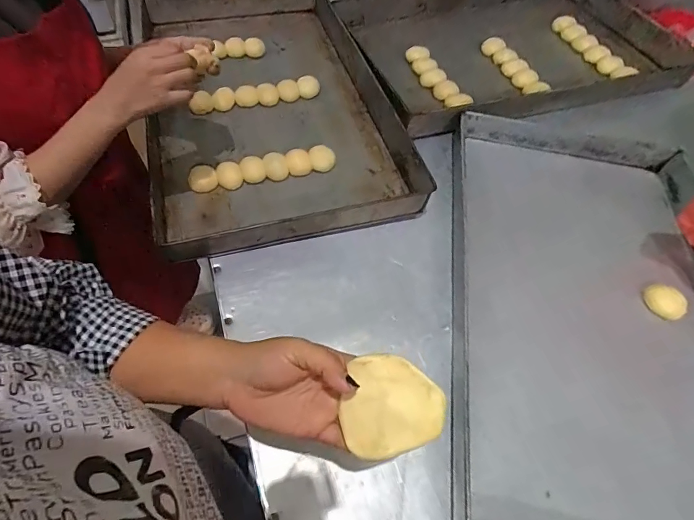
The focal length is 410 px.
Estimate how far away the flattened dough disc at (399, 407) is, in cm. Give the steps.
Endpoints: (339, 407), (447, 407)
Actual size ~ 8.5 cm
Size in the image = 447 - 339 = 108 px
Depth = focal length * actual size / size in the image = 410 * 8.5 / 108 = 32.3 cm
